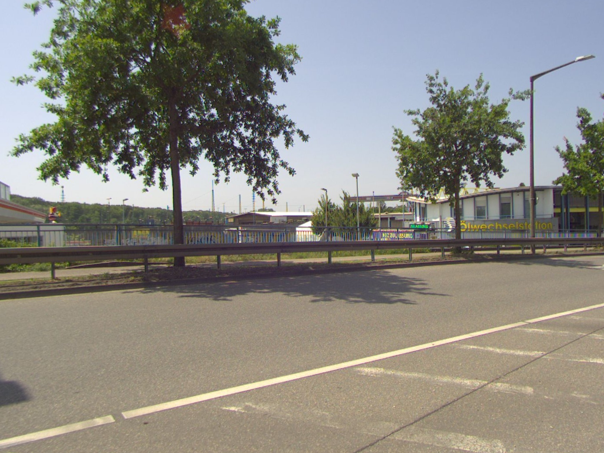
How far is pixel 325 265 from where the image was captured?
1294cm

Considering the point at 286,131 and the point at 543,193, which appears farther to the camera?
the point at 543,193

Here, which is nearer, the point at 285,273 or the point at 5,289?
the point at 5,289

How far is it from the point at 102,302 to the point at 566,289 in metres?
9.98

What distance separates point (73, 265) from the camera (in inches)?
459

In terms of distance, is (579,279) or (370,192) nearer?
(579,279)

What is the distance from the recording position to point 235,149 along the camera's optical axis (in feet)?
44.6

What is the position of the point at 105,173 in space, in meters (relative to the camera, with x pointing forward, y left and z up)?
(12.85, 5.98, 1.56)

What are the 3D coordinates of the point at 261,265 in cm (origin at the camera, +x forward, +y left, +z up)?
(1182, 113, -104)

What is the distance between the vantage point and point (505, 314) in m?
7.27

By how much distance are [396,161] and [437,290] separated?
9201 millimetres

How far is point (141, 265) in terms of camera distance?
12.3 m

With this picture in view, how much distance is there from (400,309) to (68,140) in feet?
28.9

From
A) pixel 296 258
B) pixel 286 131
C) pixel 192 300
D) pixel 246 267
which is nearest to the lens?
pixel 192 300

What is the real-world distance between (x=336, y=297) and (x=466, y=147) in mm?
12299

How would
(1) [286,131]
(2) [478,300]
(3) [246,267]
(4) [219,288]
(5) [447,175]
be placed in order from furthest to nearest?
(5) [447,175]
(1) [286,131]
(3) [246,267]
(4) [219,288]
(2) [478,300]

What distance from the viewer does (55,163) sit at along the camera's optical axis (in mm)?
10695

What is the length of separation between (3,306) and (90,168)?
5676mm

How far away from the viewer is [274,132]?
42.3 ft

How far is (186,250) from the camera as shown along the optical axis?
10.6 metres

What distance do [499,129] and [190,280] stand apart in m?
14.6

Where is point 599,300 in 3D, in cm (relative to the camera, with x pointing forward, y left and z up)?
(881, -594, -141)

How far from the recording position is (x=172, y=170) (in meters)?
11.0
